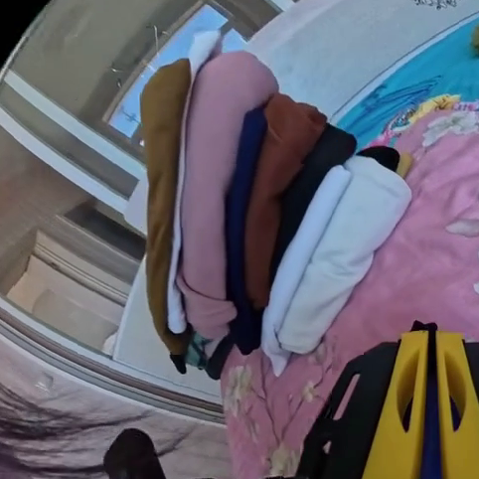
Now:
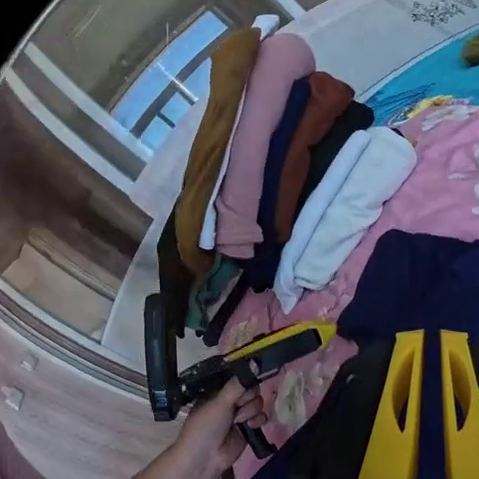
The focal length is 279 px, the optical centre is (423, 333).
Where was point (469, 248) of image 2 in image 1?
hidden
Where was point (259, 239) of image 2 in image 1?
[233, 315]
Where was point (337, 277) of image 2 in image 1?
[325, 343]
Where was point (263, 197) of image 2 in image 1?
[229, 266]
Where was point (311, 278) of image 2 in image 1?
[297, 345]
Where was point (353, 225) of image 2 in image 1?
[337, 285]
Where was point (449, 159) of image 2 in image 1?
[452, 197]
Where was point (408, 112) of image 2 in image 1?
[410, 115]
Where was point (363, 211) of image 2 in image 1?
[347, 268]
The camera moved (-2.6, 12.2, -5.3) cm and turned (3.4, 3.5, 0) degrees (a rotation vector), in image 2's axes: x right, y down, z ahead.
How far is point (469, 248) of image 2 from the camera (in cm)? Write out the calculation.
Same point in image 1: hidden, so can't triangulate
Depth ≈ 28.9 cm
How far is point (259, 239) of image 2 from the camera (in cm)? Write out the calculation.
Same point in image 1: (233, 315)
Lens distortion: too large to triangulate
Depth ≈ 32.6 cm
